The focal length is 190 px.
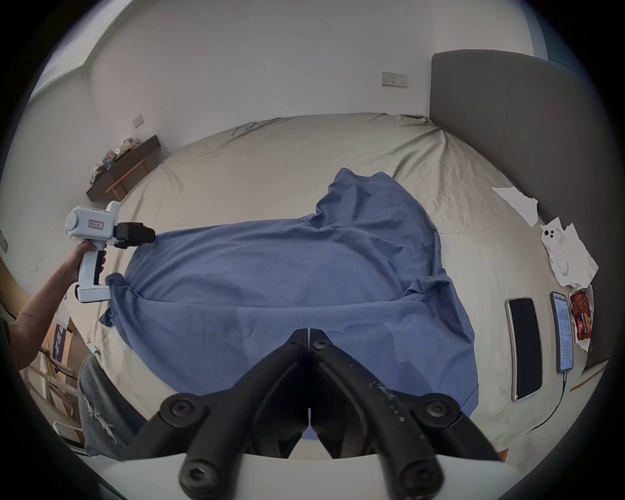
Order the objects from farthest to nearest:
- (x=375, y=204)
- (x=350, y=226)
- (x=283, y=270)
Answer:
(x=375, y=204)
(x=350, y=226)
(x=283, y=270)

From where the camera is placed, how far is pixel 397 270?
9.03 inches

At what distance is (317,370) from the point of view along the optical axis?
7.2 centimetres

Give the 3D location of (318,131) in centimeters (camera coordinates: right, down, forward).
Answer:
(2.5, -53.1, 71.2)

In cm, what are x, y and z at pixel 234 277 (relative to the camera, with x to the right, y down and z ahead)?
(-11.9, 4.1, 26.2)

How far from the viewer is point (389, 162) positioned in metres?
0.44

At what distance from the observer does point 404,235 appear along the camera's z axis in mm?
267

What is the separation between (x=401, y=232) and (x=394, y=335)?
6.57 inches

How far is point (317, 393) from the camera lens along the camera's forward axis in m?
0.07

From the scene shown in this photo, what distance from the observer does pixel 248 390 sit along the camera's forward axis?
5.0cm

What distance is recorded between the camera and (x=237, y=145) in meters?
0.74

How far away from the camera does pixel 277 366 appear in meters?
0.07

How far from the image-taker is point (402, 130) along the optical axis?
662 millimetres

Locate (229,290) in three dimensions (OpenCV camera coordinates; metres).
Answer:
(-0.120, 0.058, 0.247)

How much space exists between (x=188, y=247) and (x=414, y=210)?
43.6cm

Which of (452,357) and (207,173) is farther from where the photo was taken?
(207,173)

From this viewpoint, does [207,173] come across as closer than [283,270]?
No

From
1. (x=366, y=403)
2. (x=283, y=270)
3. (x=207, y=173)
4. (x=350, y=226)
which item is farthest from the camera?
(x=207, y=173)

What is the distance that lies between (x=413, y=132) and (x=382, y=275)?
0.77 m

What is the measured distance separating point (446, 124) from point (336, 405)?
1228mm

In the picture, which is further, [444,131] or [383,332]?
[444,131]

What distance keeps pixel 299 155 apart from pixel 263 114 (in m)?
0.89

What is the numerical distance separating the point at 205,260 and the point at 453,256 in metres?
0.41
